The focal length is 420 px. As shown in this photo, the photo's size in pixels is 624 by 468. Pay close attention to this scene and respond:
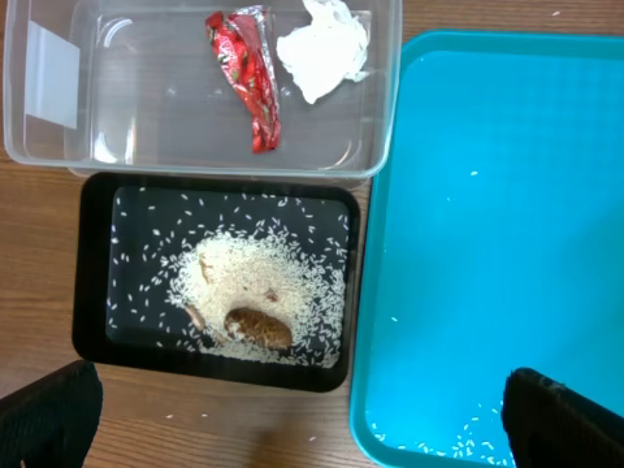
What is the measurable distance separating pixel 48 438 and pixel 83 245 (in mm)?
370

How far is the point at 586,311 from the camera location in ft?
1.276

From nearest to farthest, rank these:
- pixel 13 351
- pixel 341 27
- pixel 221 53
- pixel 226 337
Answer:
1. pixel 341 27
2. pixel 221 53
3. pixel 226 337
4. pixel 13 351

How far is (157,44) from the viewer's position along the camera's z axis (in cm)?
42.6

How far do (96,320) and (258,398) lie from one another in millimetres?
184

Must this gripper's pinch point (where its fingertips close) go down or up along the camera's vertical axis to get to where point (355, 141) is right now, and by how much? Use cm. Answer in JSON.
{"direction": "up", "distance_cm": 12.3}

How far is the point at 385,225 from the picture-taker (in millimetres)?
407

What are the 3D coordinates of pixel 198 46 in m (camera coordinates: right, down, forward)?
(-0.115, -0.189, 0.422)

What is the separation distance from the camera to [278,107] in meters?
0.408

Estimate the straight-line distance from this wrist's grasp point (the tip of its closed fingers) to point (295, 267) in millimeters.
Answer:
322

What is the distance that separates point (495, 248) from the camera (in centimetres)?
39.7

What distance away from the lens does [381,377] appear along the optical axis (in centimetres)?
41.1

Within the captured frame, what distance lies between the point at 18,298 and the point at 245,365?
264 mm

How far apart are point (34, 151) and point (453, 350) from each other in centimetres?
41.7

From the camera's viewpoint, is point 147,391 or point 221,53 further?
point 147,391

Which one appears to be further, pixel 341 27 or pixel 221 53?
pixel 221 53

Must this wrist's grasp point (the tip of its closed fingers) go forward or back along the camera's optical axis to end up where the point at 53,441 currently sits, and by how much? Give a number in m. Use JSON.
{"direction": "back", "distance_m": 0.017}

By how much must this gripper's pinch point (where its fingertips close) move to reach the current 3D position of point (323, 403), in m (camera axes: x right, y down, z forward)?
(0.014, 0.134, 0.323)

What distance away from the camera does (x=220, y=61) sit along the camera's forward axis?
1.313 feet

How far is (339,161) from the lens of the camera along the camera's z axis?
0.409 m

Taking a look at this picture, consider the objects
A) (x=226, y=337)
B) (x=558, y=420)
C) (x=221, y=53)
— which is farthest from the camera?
(x=226, y=337)

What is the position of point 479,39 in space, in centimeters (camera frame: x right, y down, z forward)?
(15.2, -17.7, 38.5)

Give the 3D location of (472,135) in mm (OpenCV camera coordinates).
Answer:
(150, -92, 397)

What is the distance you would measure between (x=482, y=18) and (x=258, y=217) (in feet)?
0.931

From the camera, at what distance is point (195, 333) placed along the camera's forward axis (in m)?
0.429

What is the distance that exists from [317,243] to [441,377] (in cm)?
17.4

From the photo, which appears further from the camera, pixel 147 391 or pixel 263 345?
pixel 147 391
